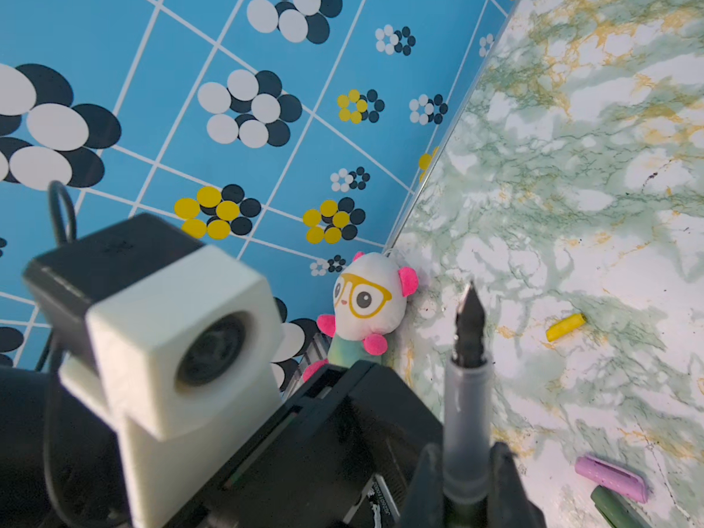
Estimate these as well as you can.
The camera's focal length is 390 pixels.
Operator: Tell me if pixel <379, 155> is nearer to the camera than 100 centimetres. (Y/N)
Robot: Y
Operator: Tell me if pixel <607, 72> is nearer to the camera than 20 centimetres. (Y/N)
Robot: N
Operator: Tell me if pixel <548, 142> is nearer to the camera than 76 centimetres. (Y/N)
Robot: Y
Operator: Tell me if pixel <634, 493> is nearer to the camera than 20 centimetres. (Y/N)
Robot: N
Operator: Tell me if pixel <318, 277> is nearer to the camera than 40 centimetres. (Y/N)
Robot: N
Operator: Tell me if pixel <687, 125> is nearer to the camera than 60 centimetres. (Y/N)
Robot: Y
